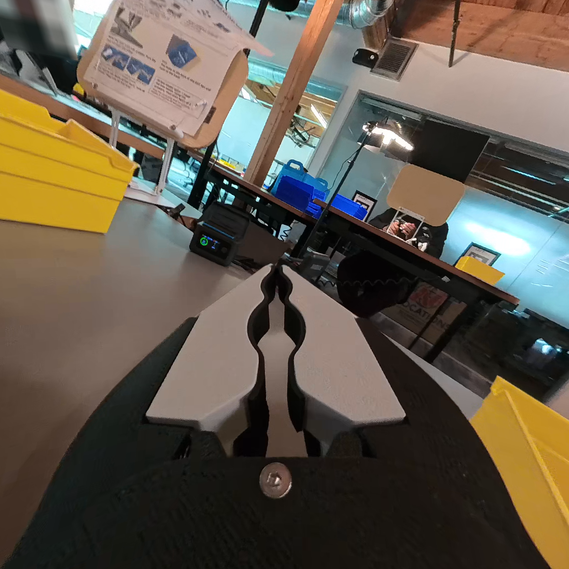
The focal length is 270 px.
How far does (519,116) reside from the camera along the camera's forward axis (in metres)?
3.00

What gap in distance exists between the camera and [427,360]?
5.987 ft

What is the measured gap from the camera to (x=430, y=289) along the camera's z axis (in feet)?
11.58

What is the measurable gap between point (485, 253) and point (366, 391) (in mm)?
2651

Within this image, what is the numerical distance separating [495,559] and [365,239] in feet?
5.74

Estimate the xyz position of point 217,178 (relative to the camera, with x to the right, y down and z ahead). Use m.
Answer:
(-0.554, -0.881, 2.280)

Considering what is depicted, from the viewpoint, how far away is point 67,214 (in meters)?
0.32

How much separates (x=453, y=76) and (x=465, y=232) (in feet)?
5.88

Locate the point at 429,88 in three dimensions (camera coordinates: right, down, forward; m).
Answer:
(1.731, -2.339, 3.361)

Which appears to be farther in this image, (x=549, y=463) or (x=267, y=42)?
(x=267, y=42)

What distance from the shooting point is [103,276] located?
0.915 feet

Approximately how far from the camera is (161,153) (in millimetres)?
829

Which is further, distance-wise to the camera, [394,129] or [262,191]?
[262,191]

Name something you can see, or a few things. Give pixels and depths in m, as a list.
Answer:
- stand [163, 67]: 0.596 m

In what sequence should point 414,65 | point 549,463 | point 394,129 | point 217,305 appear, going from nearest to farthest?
point 217,305 → point 549,463 → point 394,129 → point 414,65

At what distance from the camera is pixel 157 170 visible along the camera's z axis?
10.813 feet

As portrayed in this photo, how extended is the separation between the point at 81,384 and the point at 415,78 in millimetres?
4489

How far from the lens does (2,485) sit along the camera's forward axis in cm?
11.0
